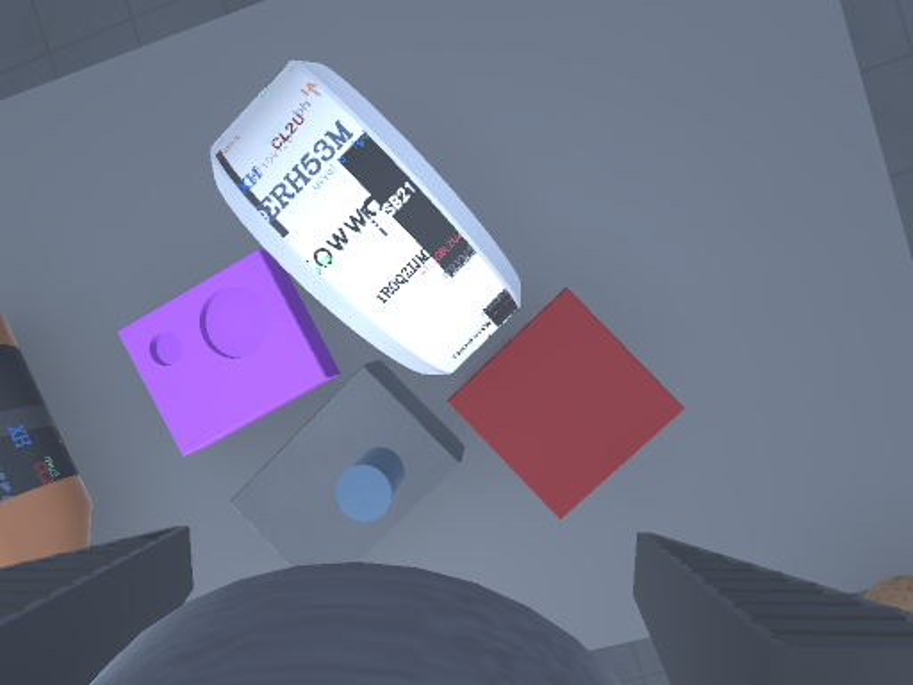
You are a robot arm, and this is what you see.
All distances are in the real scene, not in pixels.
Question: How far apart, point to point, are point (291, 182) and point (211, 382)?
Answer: ~10.6 cm

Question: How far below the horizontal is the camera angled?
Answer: ~85 deg

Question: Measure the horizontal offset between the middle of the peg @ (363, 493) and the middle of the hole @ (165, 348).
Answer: ~9.1 cm

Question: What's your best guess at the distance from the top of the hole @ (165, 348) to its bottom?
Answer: ~0.3 cm

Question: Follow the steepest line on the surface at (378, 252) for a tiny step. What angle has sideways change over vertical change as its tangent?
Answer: ~70 deg

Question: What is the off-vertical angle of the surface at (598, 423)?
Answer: ~90 deg

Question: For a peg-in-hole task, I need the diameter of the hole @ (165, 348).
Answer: ~1.3 cm

